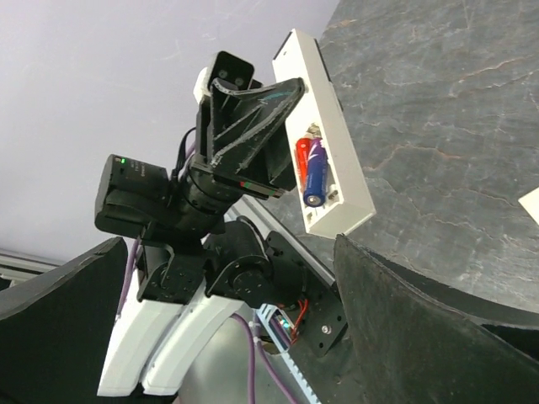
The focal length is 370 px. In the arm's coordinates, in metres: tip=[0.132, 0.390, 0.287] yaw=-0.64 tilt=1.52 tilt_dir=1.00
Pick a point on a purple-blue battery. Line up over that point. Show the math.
Purple-blue battery: pixel (317, 170)
Going straight down, the gripper lands at: (519, 338)
Gap right in the image ~ 0.020 m, ignoring height (the point only appears left of the landing spot because of the viewpoint)
Gap up in the image ~ 0.045 m
Image right, in the arm's axes = (cos(yaw), sin(yaw)) = (cos(-0.64), sin(-0.64)) = (0.802, -0.597)
Image up, in the arm's axes = (-sin(yaw), cos(yaw)) = (0.597, 0.802)
Move = gap right * image right + gap up * image up = 0.020 * (0.802, -0.597) + 0.045 * (0.597, 0.802) = (0.043, 0.024) m
Goal = tip + move = (0.132, 0.390) + (0.043, 0.024) = (0.175, 0.414) m
Distance to move = sqrt(0.043**2 + 0.024**2) = 0.049 m
Already lined up (within 0.02 m)? 0.049 >= 0.02, so no
